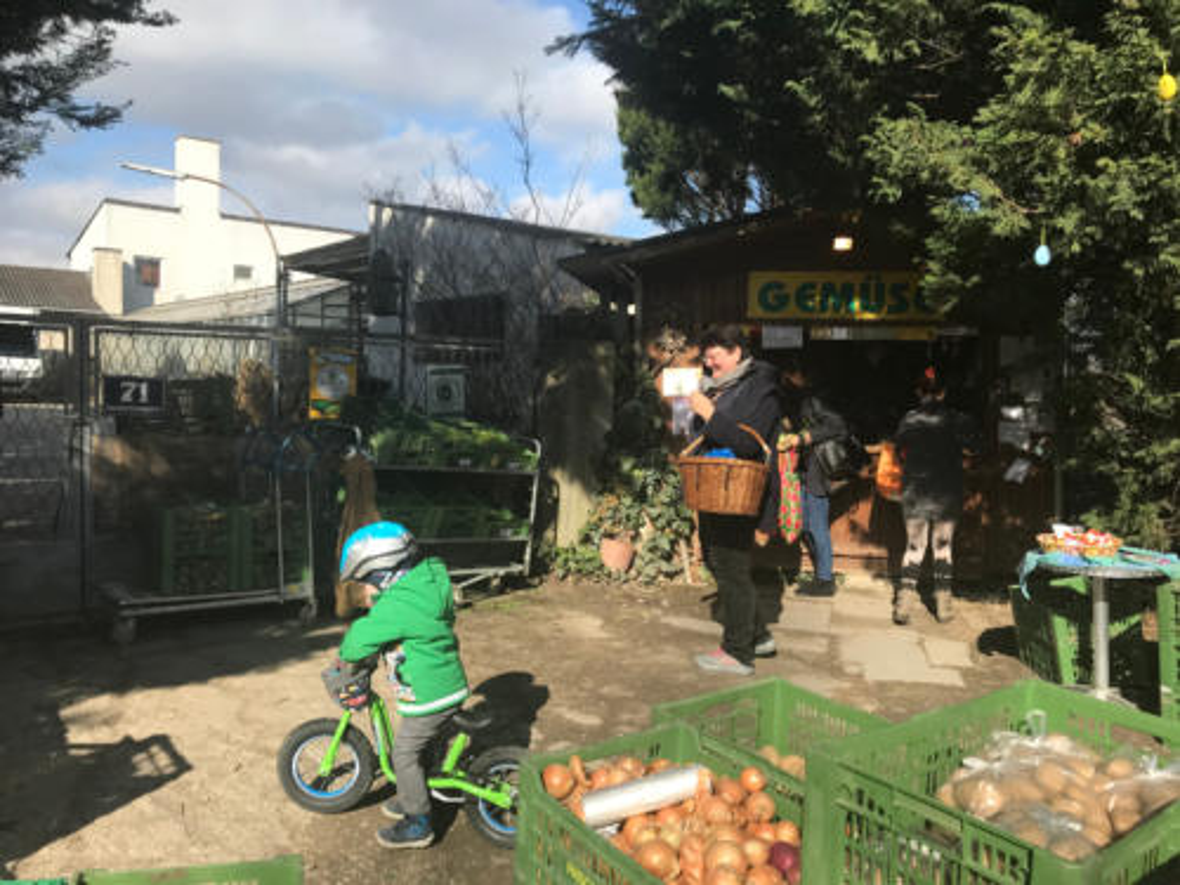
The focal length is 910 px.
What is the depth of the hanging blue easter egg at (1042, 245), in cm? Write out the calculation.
Endpoints: (1044, 227), (1038, 267)
True size ≈ 24.0 cm
Size in the image = √((1044 − 1038)² + (267 − 227)²) = 40 px
Distance = focal length × true size / size in the image = 910 × 24.0 / 40 = 546.0 cm
